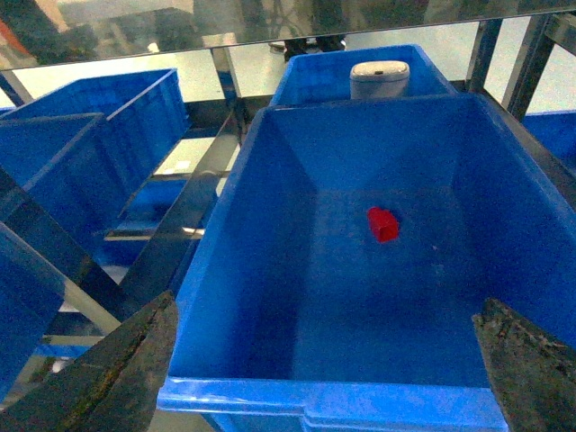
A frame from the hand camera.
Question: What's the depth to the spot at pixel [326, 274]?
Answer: 21.5 in

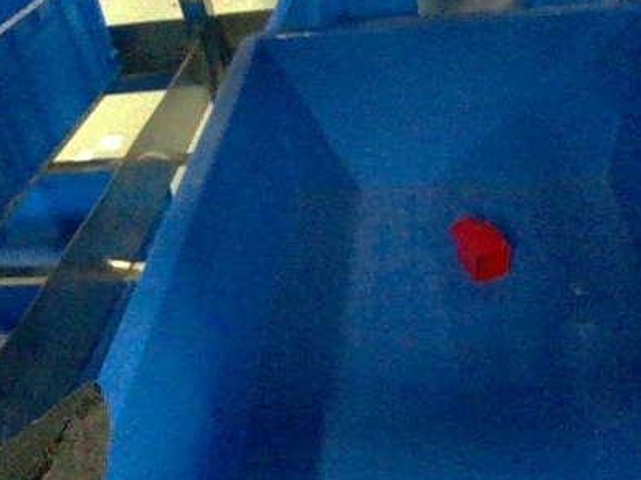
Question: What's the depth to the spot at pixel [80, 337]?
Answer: 22.7 in

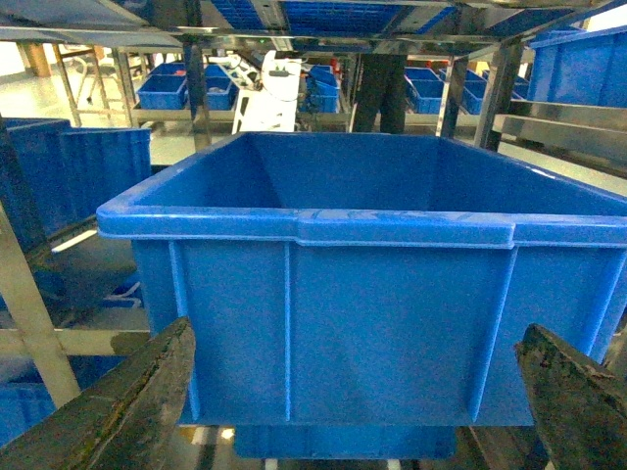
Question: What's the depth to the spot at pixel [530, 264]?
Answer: 9.5 in

